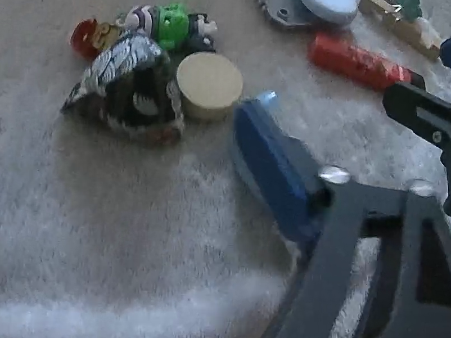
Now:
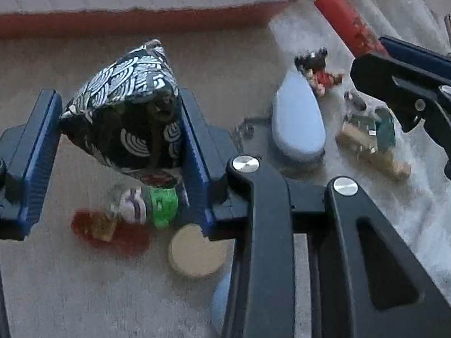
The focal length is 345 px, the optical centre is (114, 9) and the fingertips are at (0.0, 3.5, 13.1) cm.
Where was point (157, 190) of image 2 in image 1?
[166, 7]
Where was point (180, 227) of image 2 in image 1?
[189, 53]
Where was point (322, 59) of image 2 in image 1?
out of view
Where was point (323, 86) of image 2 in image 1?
out of view
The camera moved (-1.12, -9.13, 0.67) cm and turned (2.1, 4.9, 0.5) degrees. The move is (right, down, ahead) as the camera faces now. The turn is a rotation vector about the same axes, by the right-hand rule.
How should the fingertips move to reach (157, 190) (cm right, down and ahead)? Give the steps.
Same point in image 1: (166, 7)
Lens distortion: too large to triangulate
Estimated depth ≈ 16.2 cm
Right of the camera ≈ 2.2 cm
Down from the camera ≈ 9.5 cm
From the fingertips = (right, down, depth) − fingertips = (2.2, 9.5, 16.2) − (0.0, 3.5, 13.1) = (2.2, 6.0, 3.1) cm
Between the fingers? no
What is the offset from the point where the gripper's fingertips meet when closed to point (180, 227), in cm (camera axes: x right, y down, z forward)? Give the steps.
Same point in image 1: (189, 53)
Lens distortion: too large to triangulate
Estimated depth ≈ 16.0 cm
Right of the camera ≈ 3.6 cm
Down from the camera ≈ 12.0 cm
From the fingertips = (right, down, depth) − fingertips = (3.6, 12.0, 16.0) − (0.0, 3.5, 13.1) = (3.6, 8.5, 2.9) cm
Between the fingers? no
